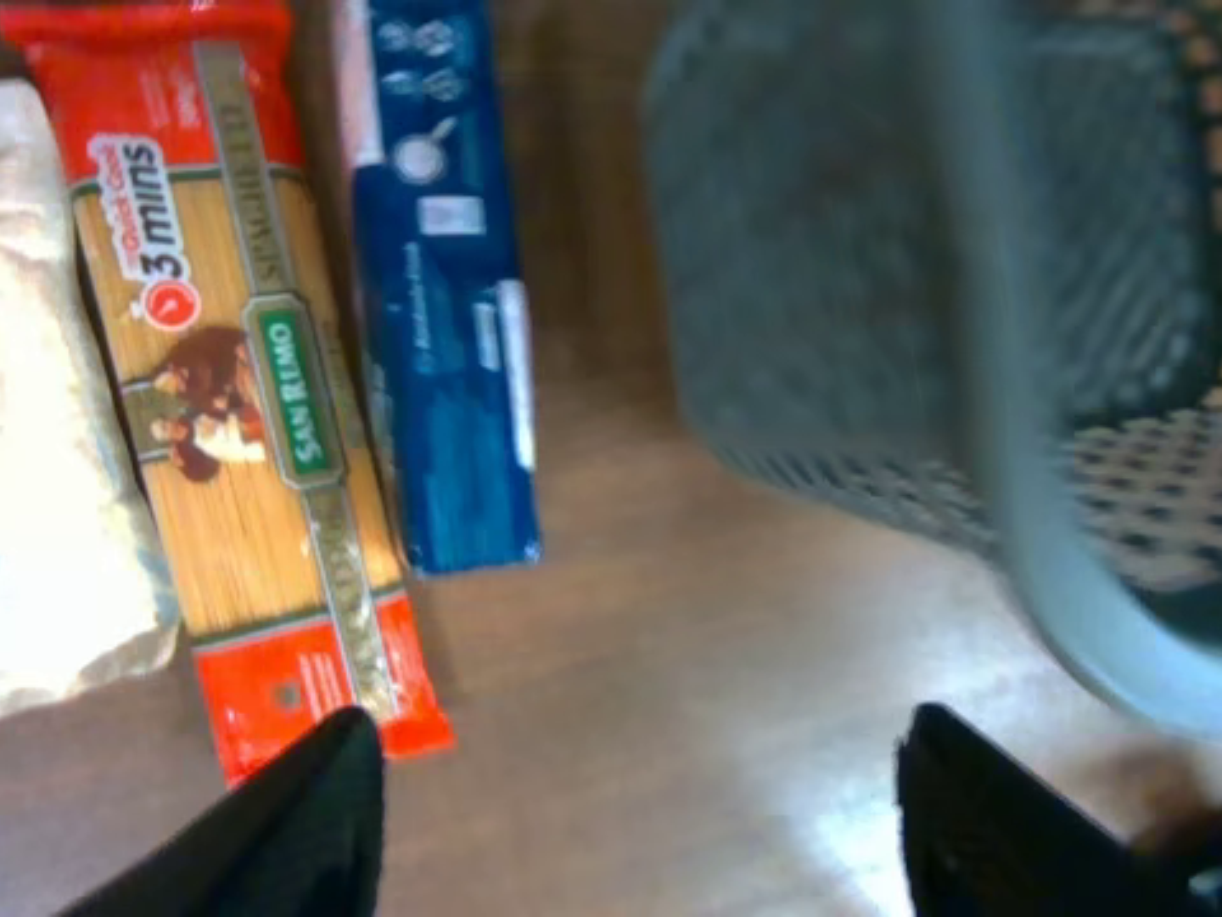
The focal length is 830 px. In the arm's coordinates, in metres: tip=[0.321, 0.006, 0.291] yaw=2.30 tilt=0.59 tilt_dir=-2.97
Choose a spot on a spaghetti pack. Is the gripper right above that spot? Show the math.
Spaghetti pack: at (161, 75)
Where the gripper would land: (464, 566)
Error right in the image ≈ -0.115 m
Error up in the image ≈ 0.188 m
Image right, in the arm's axes = (cos(yaw), sin(yaw)) = (cos(2.30), sin(2.30)) = (-0.666, 0.746)
Image up, in the arm's axes = (-sin(yaw), cos(yaw)) = (-0.746, -0.666)
Move = error right × image right + error up × image up = -0.115 × (-0.666, 0.746) + 0.188 × (-0.746, -0.666) = (-0.064, -0.211) m
New position = tip + move = (0.321, 0.006) + (-0.064, -0.211) = (0.257, -0.205) m
Length of the move = √((-0.064)² + (-0.211)²) = 0.220 m
Lined up (within 0.02 m)? 0.220 ≥ 0.02, so no
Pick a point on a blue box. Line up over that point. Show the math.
Blue box: at (444, 291)
Where the gripper would land: (464, 566)
Error right in the image ≈ -0.009 m
Error up in the image ≈ 0.104 m
Image right, in the arm's axes = (cos(yaw), sin(yaw)) = (cos(2.30), sin(2.30)) = (-0.666, 0.746)
Image up, in the arm's axes = (-sin(yaw), cos(yaw)) = (-0.746, -0.666)
Move = error right × image right + error up × image up = -0.009 × (-0.666, 0.746) + 0.104 × (-0.746, -0.666) = (-0.072, -0.076) m
New position = tip + move = (0.321, 0.006) + (-0.072, -0.076) = (0.249, -0.070) m
Length of the move = √((-0.072)² + (-0.076)²) = 0.105 m
Lined up to begin with (within 0.02 m)? 0.105 ≥ 0.02, so no
